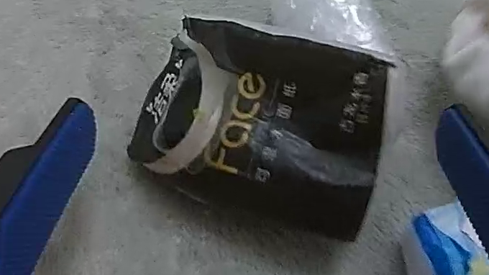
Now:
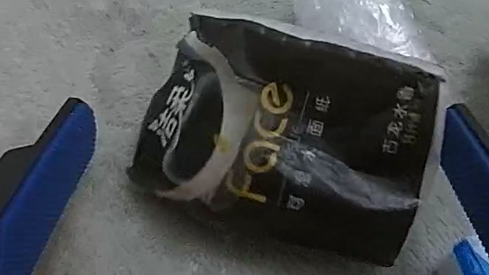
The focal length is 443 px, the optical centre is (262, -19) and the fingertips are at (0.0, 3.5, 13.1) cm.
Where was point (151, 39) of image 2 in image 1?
[138, 42]
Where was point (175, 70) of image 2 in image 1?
[170, 60]
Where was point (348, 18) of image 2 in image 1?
[320, 17]
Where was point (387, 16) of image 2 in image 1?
[355, 16]
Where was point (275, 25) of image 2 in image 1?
[252, 25]
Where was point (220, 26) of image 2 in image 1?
[206, 27]
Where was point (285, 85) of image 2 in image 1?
[259, 74]
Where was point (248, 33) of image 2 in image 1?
[228, 32]
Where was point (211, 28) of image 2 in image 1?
[199, 28]
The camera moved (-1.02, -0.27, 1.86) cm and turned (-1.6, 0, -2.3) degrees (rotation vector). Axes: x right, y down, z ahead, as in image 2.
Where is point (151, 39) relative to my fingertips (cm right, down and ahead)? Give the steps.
Match in image 1: (138, 42)
Lens distortion: small
Without the rotation = (138, 42) rotated by (1.6, 0, 2.3) degrees = (136, 24)
Shift in x = 136 - 151 = -15 px
Pixels from centre = 136 - 262 = -126 px
Depth = (focal length * move right - pixels from centre * move ahead) / shift = (443 * (-1.02) - (-126) * 1.86) / (-15) = (-451.86 - (-234.36)) / (-15) = -217.5 / (-15) = 14.5 cm
Right of the camera: about -3.8 cm
Down from the camera: about 2.0 cm
From the fingertips = (right, down, depth) - fingertips = (-3.8, 2.0, 14.5) - (0.0, 3.5, 13.1) = (-3.8, -1.5, 1.4) cm
Is that point where the fingertips would close? no
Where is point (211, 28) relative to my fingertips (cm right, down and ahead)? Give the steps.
Match in image 1: (199, 28)
Lens distortion: small
Without the rotation = (199, 28) rotated by (1.6, 0, 2.3) degrees = (198, 13)
Shift in y = 13 - 28 = -15 px
Pixels from centre = 13 - (-19) = 32 px
Depth = (focal length * move down - pixels from centre * move ahead) / shift = (443 * (-0.27) - 32 * 1.86) / (-15) = (-119.61 - 59.52) / (-15) = -179.13 / (-15) = 11.9 cm
Right of the camera = (x - centre x) * depth / focal length = (211 - 262) * 11.9 / 443 = -1.4 cm
Down from the camera = (y - centre y) * depth / focal length = (28 - (-19)) * 11.9 / 443 = 1.3 cm
From the fingertips = (right, down, depth) - fingertips = (-1.4, 1.3, 11.9) - (0.0, 3.5, 13.1) = (-1.4, -2.2, -1.2) cm
Is that point where the fingertips would close? no
